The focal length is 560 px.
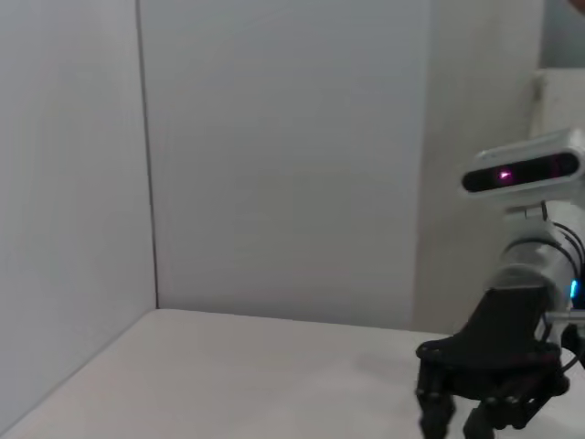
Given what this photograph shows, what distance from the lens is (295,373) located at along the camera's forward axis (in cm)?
62.0

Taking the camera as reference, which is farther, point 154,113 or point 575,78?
point 575,78

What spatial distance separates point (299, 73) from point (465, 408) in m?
0.458

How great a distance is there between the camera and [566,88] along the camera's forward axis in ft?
5.028

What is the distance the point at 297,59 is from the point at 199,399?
446 millimetres

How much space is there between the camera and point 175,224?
2.550 feet

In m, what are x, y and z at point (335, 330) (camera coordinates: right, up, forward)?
(0.065, -0.142, 0.729)

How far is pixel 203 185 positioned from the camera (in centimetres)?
77.1

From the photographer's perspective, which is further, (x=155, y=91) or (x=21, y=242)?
(x=155, y=91)

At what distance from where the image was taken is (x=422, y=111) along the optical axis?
29.73 inches

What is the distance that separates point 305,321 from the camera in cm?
77.9

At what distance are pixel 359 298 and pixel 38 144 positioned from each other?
459 mm

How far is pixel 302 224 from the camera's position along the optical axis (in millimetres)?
776

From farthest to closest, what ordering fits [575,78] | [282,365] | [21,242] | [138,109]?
[575,78] > [138,109] > [282,365] > [21,242]

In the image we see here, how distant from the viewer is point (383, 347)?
68.4 cm

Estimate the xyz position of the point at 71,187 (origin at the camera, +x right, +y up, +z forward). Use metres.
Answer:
(-0.229, 0.038, 0.598)

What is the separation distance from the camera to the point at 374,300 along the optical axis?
792 millimetres

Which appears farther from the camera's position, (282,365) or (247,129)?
(247,129)

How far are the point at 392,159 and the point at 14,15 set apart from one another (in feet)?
1.573

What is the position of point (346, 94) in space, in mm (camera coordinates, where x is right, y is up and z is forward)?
(81, 172, 749)

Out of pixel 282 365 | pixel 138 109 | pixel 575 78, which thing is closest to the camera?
pixel 282 365

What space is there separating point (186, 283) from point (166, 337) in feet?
0.325

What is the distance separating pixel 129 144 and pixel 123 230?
114mm
